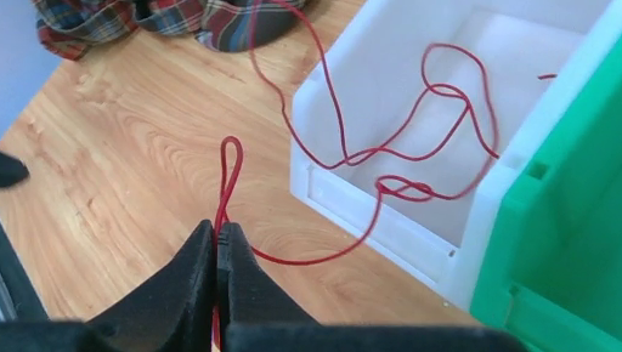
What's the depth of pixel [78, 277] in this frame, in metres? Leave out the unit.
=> 0.408
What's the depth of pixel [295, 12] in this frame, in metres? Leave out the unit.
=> 0.401
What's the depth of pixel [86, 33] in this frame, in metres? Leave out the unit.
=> 0.506
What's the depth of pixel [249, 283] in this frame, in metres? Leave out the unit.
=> 0.096
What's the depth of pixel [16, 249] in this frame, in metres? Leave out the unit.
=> 0.462
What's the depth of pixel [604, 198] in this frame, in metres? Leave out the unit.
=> 0.268
